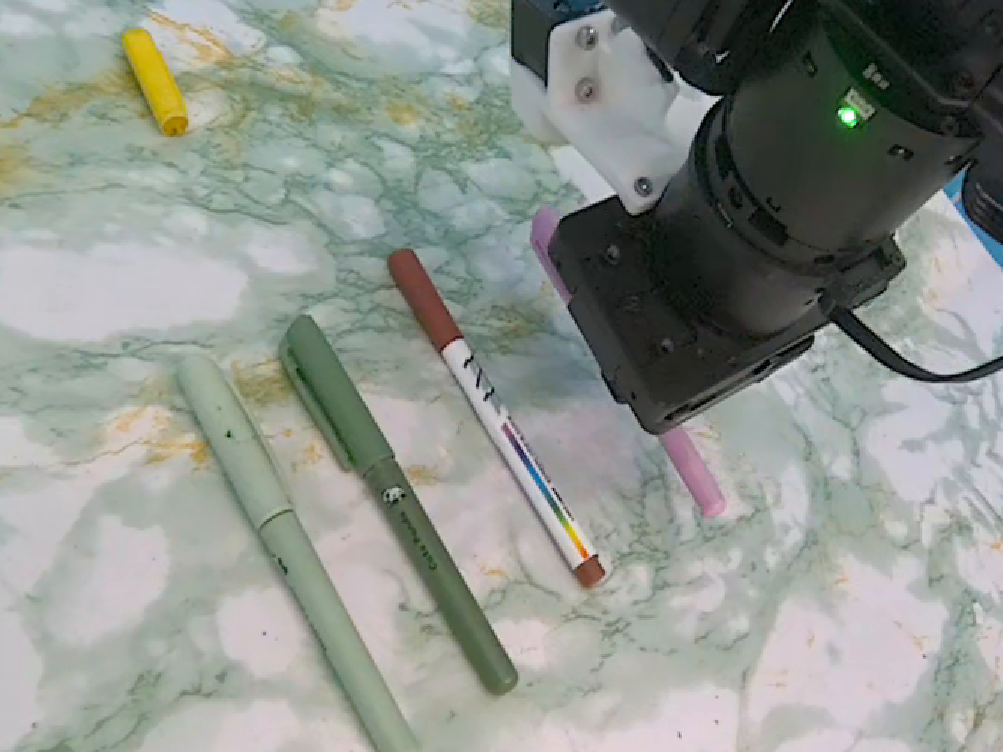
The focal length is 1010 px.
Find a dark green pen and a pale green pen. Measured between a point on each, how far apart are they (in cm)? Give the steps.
Dark green pen: pixel (325, 389), depth ≈ 34.0 cm
Pale green pen: pixel (204, 383), depth ≈ 31.8 cm
Gap in the image plane ≈ 3.3 cm
Depth gap = 34.0 - 31.8 = 2.2 cm
Distance = √(gap in the image plane² + depth gap²) = √(3.3² + 2.2²) = 4.0 cm
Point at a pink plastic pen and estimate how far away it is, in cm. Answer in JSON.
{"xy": [695, 464], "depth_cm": 39.2}
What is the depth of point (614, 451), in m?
0.406
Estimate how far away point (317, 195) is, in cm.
40.0
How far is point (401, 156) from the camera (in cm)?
43.6
